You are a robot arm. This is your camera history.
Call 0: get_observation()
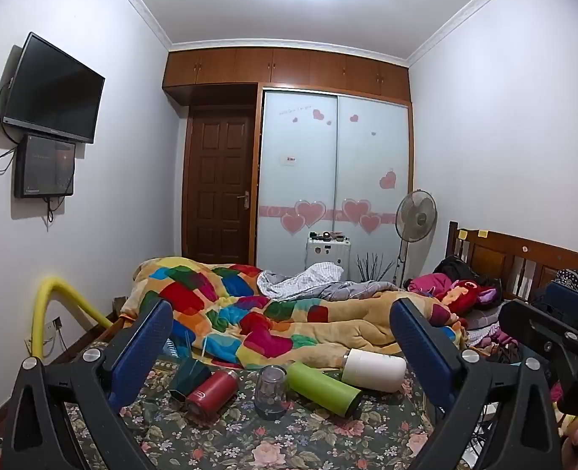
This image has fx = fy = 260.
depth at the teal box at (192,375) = 44.2 cm
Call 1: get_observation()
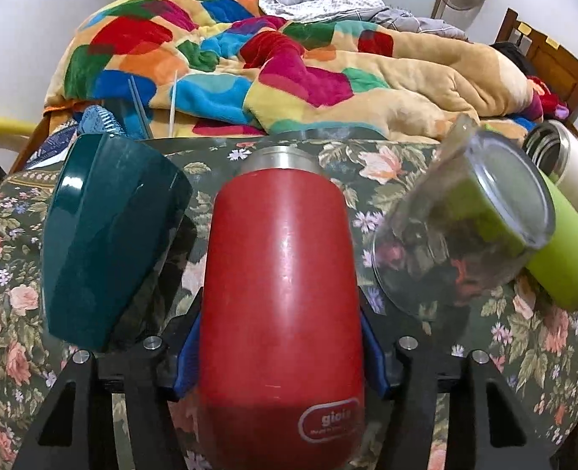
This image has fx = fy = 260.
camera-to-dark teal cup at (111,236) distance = 8.0 cm
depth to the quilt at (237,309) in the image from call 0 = 103.7 cm
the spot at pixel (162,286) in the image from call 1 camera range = 12.8 cm
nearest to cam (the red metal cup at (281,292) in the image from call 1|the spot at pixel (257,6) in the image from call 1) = the red metal cup at (281,292) in the image from call 1
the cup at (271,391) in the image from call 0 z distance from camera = 42.2 cm
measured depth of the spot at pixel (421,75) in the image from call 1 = 39.8 cm
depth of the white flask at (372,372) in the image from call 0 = 46.5 cm
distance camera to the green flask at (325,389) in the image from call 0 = 43.6 cm
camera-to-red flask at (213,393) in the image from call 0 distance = 40.7 cm
